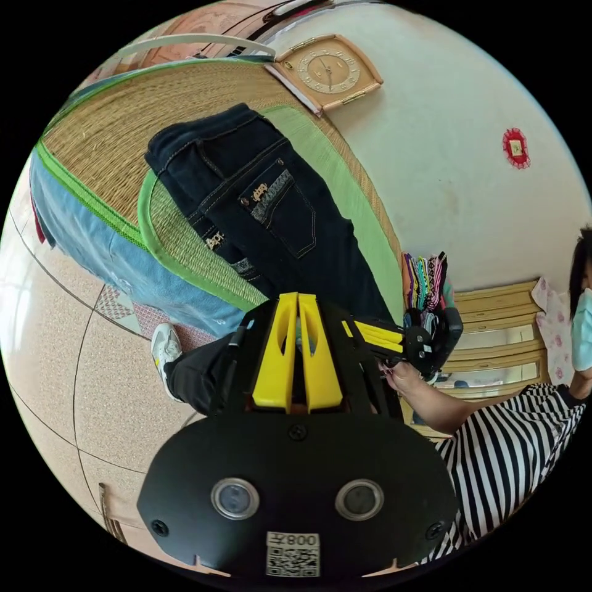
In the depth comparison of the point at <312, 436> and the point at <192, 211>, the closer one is the point at <312, 436>.
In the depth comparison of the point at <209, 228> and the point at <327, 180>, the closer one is the point at <209, 228>.
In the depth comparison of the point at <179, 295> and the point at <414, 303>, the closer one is the point at <179, 295>.
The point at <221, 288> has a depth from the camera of 24.0 cm.
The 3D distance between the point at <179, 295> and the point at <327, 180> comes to 59.4 cm.
